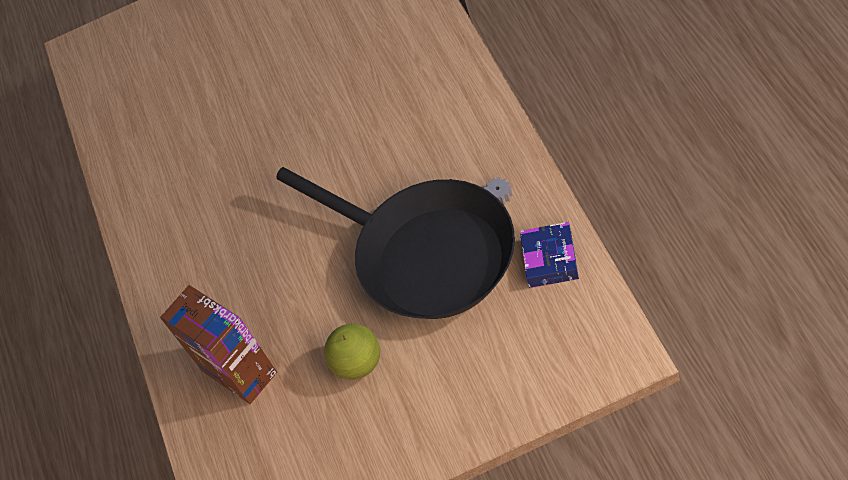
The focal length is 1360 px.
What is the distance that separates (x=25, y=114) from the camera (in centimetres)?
361.2

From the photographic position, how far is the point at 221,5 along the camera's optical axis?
2432 millimetres

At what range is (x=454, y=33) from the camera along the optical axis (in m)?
2.269

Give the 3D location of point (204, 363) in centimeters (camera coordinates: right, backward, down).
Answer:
(-31.3, -194.7, 17.6)

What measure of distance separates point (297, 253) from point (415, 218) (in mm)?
190

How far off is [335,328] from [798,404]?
3.668 feet

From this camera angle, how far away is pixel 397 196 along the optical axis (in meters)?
2.059

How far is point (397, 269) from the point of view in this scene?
2.034m

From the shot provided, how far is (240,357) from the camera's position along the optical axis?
1898mm

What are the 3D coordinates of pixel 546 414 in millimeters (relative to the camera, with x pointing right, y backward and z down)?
(167, -1855, 237)

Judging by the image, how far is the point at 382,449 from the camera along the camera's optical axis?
1.882 metres

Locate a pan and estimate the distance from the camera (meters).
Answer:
[426, 245], 2.045 meters

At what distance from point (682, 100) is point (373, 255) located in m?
1.341

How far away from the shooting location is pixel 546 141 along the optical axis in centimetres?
317.4

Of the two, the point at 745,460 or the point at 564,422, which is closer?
the point at 564,422

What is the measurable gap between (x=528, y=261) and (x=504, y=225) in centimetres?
7.4

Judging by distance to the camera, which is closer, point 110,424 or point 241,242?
point 241,242
